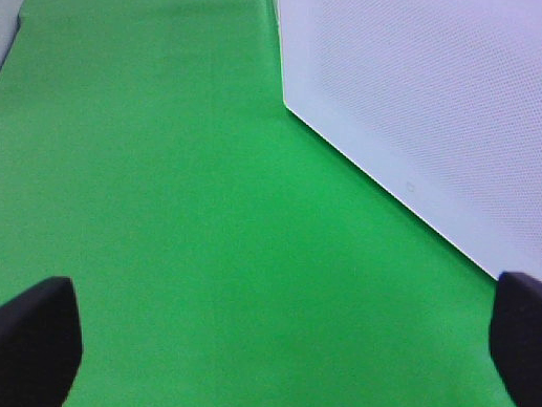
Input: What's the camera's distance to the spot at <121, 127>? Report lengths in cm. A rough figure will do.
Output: The spot at <121, 127> lies at roughly 55 cm from the camera.
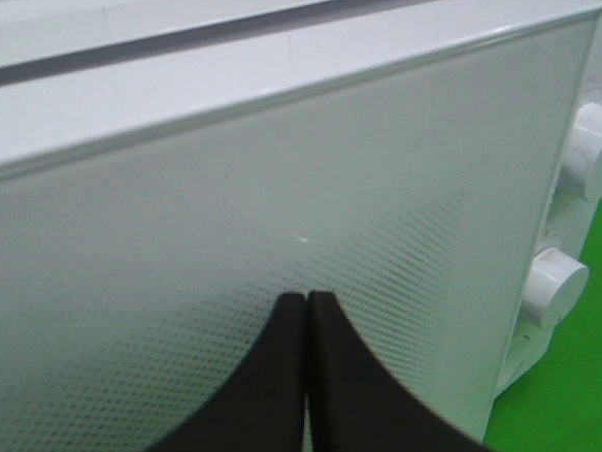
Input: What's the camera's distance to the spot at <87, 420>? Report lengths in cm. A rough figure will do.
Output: The spot at <87, 420> lies at roughly 11 cm from the camera.
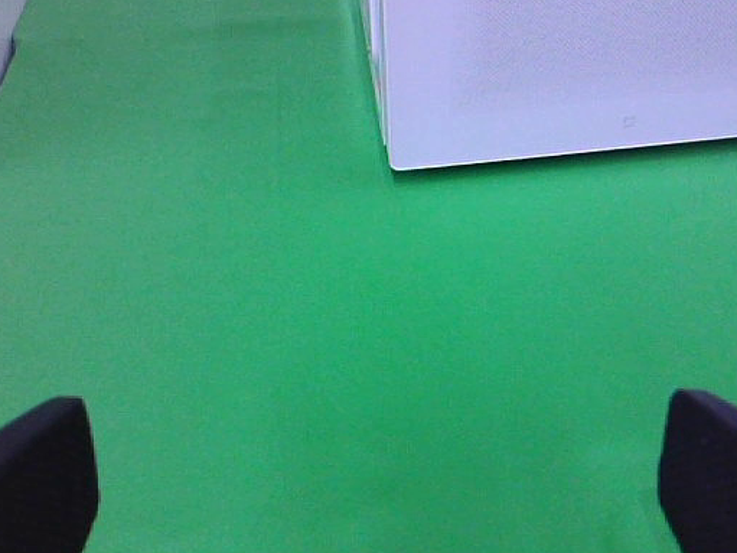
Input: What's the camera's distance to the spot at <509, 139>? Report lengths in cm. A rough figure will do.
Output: The spot at <509, 139> lies at roughly 52 cm from the camera.
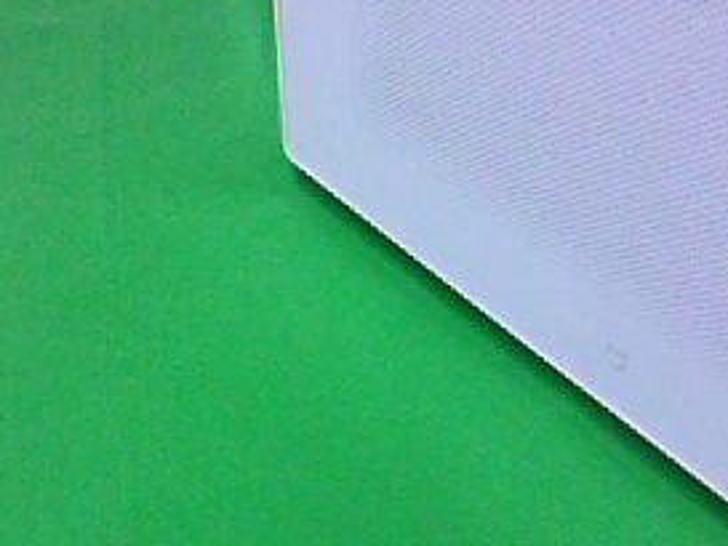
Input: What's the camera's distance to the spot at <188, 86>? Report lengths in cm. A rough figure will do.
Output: The spot at <188, 86> lies at roughly 63 cm from the camera.
